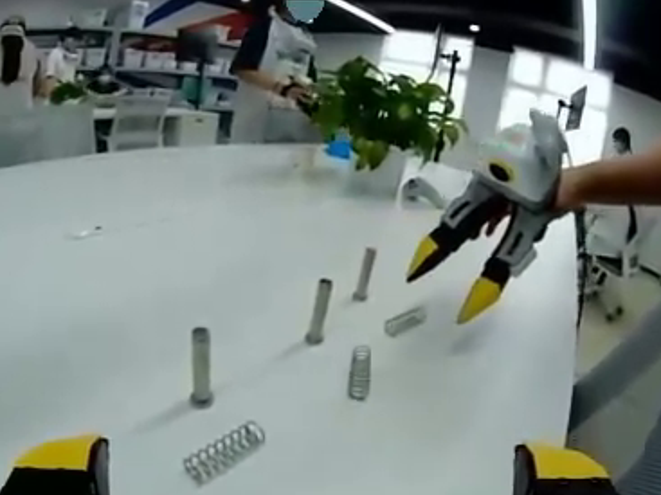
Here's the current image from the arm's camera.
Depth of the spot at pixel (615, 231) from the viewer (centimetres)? Looks like 241.9cm.
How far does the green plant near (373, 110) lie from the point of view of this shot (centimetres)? It's about 84.4cm away.
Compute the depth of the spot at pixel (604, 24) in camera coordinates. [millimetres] I'd estimate 2936mm.
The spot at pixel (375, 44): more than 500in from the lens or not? No.
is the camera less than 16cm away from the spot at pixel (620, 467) No.
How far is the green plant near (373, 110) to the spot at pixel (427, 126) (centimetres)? About 13.8cm, straight-line.
